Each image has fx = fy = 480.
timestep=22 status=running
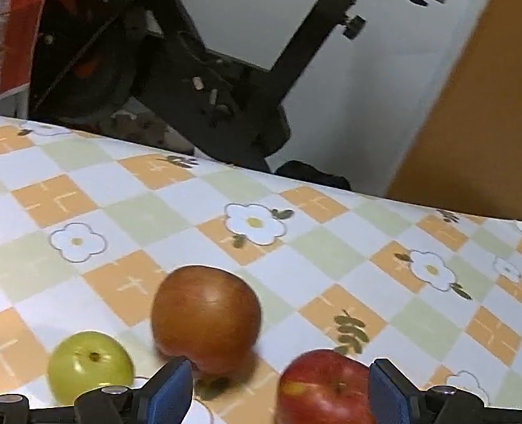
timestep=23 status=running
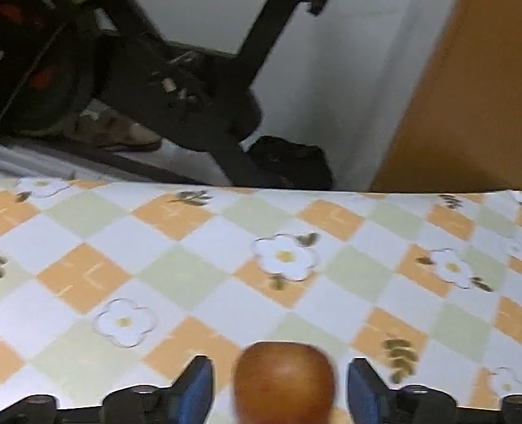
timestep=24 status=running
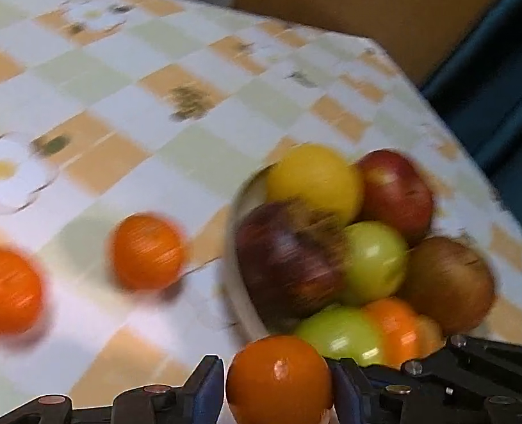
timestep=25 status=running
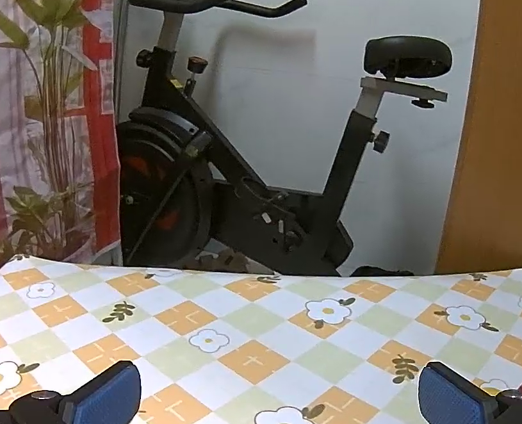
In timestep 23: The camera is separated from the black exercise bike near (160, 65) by 76.9 cm.
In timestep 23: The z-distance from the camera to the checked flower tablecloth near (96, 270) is 33.9 cm.
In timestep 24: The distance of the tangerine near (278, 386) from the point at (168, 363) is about 8.4 cm.
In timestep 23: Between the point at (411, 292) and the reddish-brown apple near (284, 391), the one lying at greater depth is the point at (411, 292).
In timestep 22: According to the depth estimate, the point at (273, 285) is 35.7 cm from the camera.
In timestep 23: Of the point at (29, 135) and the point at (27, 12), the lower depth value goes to the point at (27, 12).
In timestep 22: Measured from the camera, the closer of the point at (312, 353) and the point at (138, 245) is the point at (312, 353).
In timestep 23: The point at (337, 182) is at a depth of 127.4 cm.
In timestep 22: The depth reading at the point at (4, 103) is 100.5 cm.
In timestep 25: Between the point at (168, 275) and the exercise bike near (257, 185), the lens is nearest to the point at (168, 275).
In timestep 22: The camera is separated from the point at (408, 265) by 43.1 cm.
